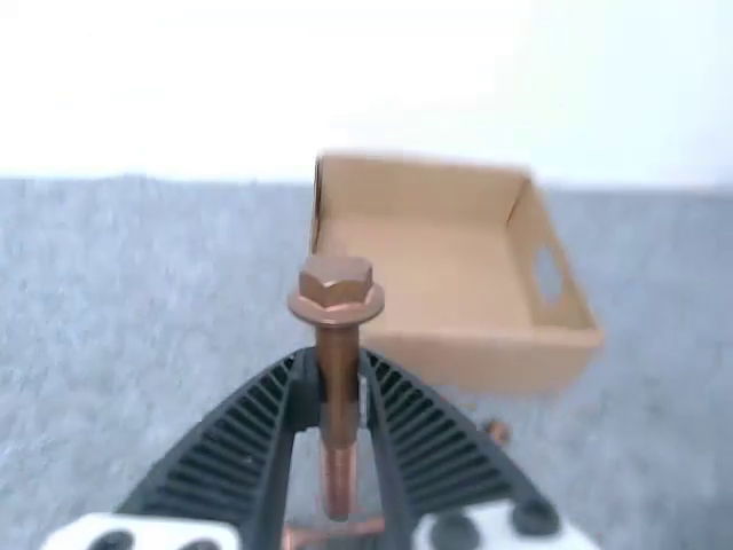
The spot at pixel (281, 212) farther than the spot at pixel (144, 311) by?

Approx. 9.8 centimeters

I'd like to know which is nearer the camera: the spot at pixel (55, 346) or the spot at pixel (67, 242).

The spot at pixel (55, 346)

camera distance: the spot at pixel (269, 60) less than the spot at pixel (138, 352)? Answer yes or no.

No

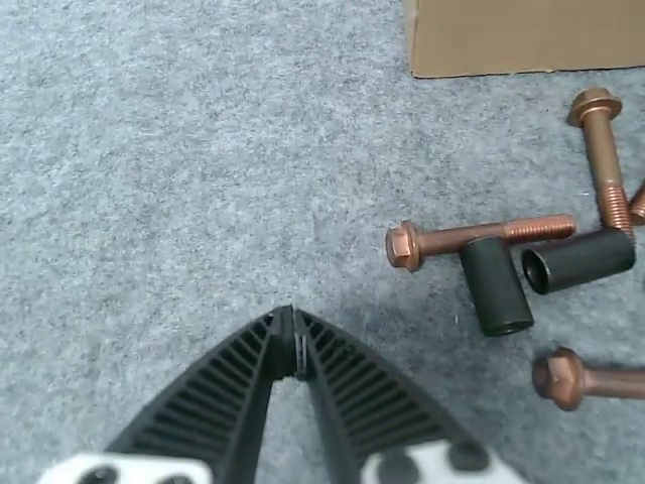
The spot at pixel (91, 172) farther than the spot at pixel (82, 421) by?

Approx. 5.4 centimeters

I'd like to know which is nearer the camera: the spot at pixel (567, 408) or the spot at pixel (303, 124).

The spot at pixel (567, 408)

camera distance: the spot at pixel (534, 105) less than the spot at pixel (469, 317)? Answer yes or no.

No

